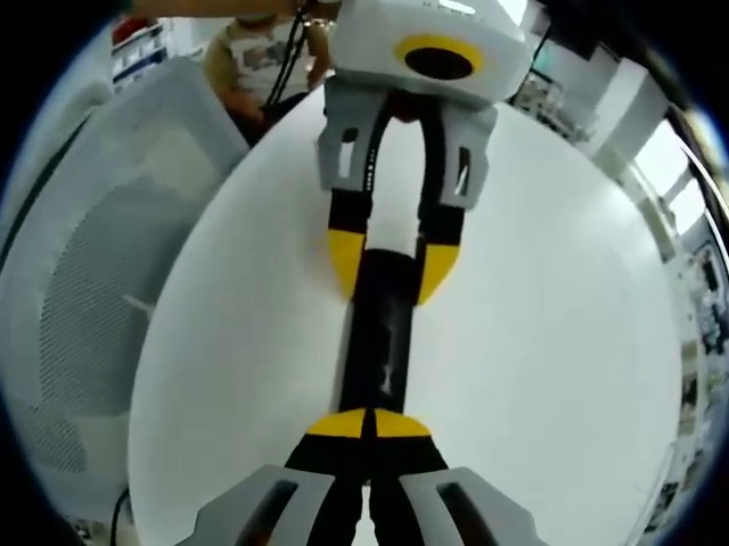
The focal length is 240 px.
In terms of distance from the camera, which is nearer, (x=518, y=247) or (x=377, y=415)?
(x=377, y=415)

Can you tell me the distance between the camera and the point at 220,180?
222mm

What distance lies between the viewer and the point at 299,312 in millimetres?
156

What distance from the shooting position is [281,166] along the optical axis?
0.684 ft

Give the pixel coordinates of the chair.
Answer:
[80,284]

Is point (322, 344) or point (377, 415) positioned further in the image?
point (322, 344)

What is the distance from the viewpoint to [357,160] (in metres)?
0.11

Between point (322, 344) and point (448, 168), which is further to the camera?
point (322, 344)

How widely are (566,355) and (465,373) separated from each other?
0.398 feet

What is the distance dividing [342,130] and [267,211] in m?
0.11

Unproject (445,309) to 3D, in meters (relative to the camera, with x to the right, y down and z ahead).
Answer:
(0.057, 0.014, 0.168)

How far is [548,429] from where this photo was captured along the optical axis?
137 millimetres

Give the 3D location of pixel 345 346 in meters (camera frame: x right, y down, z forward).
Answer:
(-0.014, 0.035, 0.151)

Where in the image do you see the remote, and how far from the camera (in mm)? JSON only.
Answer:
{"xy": [382, 336], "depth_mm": 142}

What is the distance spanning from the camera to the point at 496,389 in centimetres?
14.9

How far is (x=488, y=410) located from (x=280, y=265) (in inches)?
7.27

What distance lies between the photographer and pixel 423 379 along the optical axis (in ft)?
0.48

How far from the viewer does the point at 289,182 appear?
200 mm

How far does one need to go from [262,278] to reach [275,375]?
0.07 m
